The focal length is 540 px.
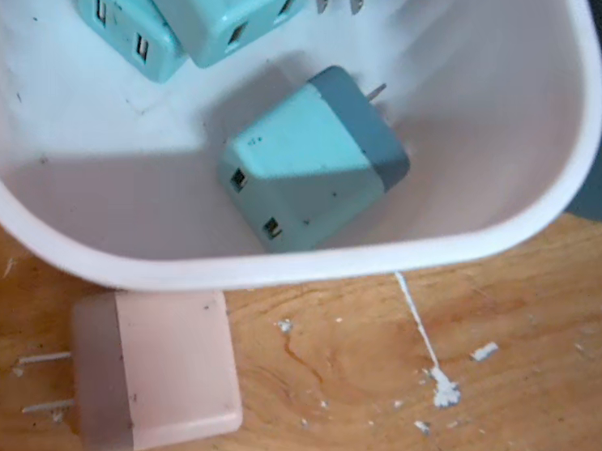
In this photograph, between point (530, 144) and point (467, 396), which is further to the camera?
point (467, 396)

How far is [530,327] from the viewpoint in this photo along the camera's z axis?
8.67 inches

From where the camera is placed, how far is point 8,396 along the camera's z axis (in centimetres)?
14.6

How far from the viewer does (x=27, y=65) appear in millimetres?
173

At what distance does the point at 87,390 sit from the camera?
0.132m

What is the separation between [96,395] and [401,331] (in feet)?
0.359

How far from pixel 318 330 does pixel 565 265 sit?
97mm

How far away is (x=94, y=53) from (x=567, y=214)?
18.2cm

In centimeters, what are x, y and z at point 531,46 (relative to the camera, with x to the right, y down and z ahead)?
(5.8, -4.4, 17.8)

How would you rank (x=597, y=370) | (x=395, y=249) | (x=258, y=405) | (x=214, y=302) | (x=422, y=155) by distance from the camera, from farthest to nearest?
(x=597, y=370) > (x=422, y=155) > (x=258, y=405) > (x=214, y=302) > (x=395, y=249)

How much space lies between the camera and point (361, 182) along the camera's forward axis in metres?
0.177

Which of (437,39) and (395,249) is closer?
(395,249)

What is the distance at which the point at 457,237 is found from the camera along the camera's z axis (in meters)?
0.138

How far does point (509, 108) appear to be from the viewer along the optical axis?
7.08 inches

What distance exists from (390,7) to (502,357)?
0.123m

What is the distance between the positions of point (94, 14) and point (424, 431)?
17.0 centimetres

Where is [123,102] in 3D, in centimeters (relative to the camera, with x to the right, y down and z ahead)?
(-6.1, -4.0, 18.3)

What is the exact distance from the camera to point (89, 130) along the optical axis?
0.576 ft

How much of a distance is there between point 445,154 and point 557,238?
0.225 feet

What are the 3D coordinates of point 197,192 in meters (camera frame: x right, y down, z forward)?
(-0.036, -0.011, 0.184)

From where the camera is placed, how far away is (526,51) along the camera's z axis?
0.589 ft

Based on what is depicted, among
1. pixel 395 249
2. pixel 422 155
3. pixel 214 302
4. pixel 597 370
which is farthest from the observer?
pixel 597 370
